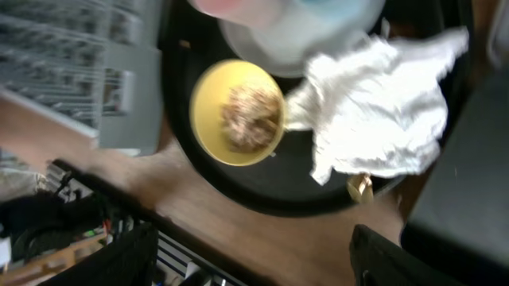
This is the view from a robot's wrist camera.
[request] What about the round black tray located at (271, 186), within 10 centimetres of the jaw tips? True or false?
[reply] false
